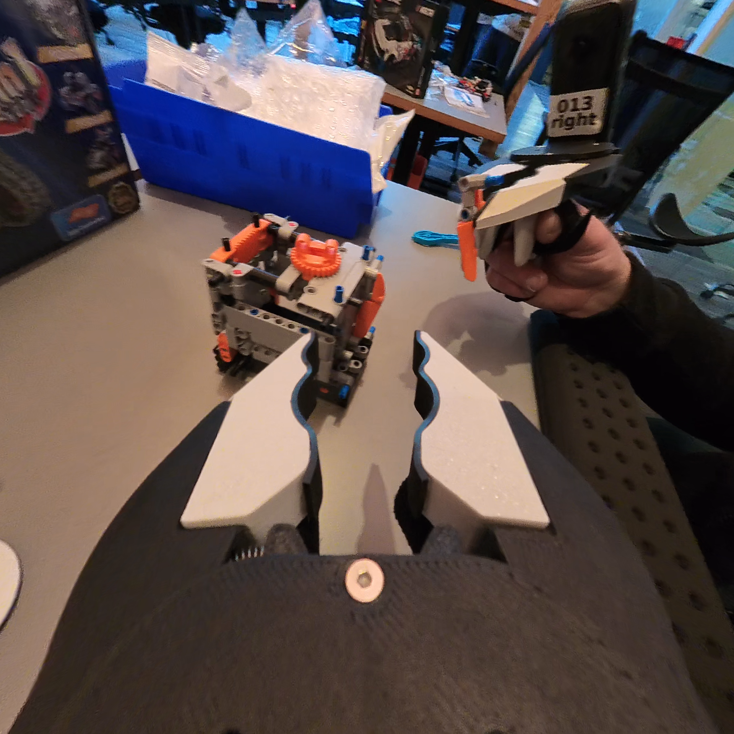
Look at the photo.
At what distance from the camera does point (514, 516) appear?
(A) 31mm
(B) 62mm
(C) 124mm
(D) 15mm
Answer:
(B)
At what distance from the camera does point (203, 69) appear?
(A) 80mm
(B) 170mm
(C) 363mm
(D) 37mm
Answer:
(C)
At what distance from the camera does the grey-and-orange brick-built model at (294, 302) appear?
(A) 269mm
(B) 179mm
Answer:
(B)
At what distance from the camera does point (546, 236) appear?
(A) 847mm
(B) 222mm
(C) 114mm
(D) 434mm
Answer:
(B)
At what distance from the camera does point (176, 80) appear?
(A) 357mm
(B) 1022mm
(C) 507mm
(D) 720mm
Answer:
(A)
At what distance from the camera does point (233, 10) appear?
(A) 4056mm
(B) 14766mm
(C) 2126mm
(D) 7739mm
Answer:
(C)
